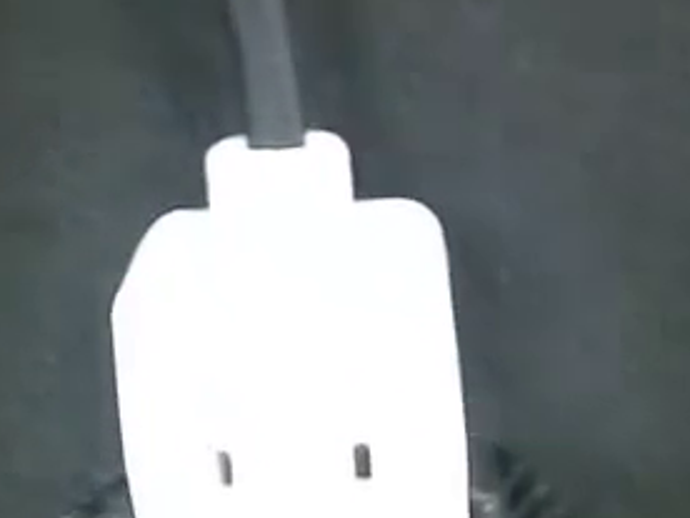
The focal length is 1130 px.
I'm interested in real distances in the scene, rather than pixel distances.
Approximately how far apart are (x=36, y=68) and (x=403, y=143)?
0.037m

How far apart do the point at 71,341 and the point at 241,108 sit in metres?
0.032

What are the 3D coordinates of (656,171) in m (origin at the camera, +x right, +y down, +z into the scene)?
(0.032, -0.009, 0.117)

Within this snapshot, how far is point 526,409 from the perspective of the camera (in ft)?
0.416

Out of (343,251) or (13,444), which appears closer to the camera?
(343,251)

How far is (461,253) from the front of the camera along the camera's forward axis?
0.394ft

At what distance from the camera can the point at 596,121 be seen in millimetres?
115

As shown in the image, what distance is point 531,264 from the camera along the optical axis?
0.396 feet

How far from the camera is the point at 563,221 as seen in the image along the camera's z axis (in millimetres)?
119

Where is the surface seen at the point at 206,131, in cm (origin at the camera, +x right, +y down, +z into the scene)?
(-1.4, -1.3, 11.5)

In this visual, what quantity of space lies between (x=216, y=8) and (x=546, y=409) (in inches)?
2.21

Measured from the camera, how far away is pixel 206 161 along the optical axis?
0.116m

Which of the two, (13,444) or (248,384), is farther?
(13,444)

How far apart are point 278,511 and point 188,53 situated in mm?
45

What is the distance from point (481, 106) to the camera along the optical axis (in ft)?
0.375

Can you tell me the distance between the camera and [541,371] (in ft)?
0.411

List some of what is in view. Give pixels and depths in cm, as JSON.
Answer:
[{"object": "outlet socket", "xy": [293, 381], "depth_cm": 10.0}]
